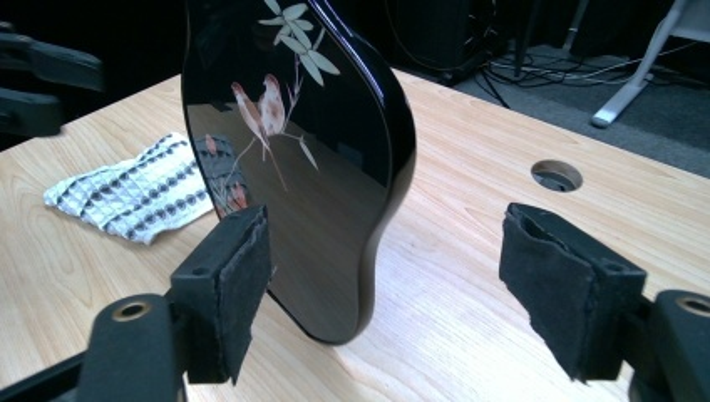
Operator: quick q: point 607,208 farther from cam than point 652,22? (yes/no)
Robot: No
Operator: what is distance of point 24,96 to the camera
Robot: 7.8 inches
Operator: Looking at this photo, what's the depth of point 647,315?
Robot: 2.6 inches
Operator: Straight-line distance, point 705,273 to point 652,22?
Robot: 77.5 inches
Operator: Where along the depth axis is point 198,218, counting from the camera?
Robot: 14.4 inches
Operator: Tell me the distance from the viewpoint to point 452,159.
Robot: 15.9 inches
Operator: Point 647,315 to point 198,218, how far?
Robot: 14.4 inches
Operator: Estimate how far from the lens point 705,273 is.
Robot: 11.5 inches
